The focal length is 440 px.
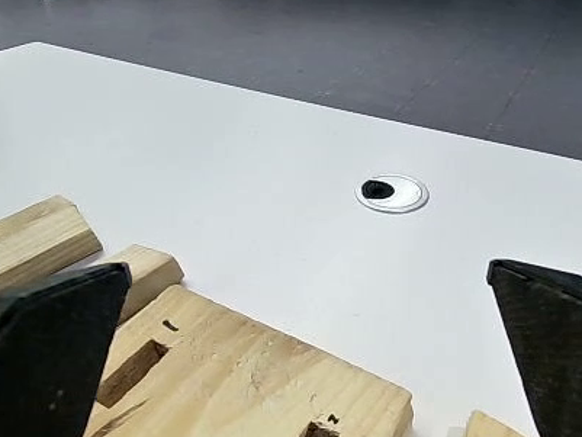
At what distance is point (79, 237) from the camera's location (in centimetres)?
30.2

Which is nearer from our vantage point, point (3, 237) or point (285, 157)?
point (3, 237)

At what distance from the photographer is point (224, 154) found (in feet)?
1.402

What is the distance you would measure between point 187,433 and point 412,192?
255 mm

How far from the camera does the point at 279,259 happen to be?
0.971 ft

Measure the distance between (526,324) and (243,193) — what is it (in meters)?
0.299

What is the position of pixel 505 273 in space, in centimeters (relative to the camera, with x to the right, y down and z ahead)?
(4.5, 1.2, 9.1)

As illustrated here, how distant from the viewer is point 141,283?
9.98 inches

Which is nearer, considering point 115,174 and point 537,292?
point 537,292

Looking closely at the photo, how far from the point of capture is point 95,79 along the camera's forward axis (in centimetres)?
62.4

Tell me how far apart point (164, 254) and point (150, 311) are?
51 mm

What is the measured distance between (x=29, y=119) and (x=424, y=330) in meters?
0.493

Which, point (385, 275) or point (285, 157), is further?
point (285, 157)

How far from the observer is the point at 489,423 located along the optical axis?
171mm

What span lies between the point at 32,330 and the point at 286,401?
0.440ft

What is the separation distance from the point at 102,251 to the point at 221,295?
103 millimetres

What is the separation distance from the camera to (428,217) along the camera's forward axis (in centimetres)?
32.7

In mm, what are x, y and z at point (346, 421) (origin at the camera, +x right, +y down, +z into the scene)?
(22, 81, 171)

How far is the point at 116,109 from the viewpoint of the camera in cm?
53.0

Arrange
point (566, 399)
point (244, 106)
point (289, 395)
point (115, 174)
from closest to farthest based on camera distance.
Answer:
point (566, 399), point (289, 395), point (115, 174), point (244, 106)

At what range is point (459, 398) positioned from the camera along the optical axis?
205 mm

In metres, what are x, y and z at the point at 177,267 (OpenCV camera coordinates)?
(-0.069, 0.030, 0.268)

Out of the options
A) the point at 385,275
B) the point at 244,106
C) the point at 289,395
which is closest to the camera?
the point at 289,395
